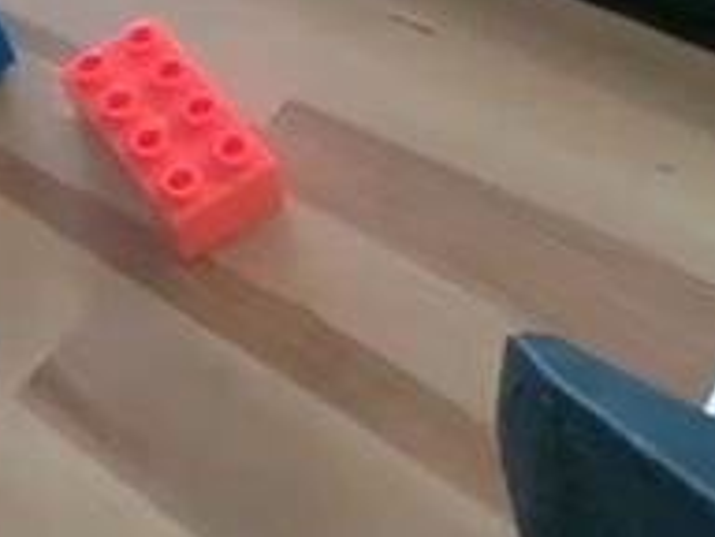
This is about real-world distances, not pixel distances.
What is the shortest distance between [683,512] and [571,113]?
10.47 inches

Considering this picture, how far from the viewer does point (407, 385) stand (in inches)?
11.81

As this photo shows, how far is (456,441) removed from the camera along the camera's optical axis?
0.960ft

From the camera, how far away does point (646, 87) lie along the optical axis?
0.34 meters

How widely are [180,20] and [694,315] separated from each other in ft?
0.55

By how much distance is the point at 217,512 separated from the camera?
285 millimetres

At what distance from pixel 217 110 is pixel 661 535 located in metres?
0.25

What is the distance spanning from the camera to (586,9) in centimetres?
35.6

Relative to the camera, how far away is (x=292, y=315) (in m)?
0.31

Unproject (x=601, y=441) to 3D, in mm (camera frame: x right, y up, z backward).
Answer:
(17, -12, -90)

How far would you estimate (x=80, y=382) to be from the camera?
0.30 metres

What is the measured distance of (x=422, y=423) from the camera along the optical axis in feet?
0.97

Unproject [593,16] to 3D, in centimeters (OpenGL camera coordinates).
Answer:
(6.6, 7.2, -35.5)

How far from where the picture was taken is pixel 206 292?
12.39 inches

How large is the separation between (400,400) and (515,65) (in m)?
0.11

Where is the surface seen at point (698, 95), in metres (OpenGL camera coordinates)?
(0.089, 0.047, -0.338)

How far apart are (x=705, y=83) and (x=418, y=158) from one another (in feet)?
0.26

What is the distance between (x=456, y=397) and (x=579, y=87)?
3.88 inches
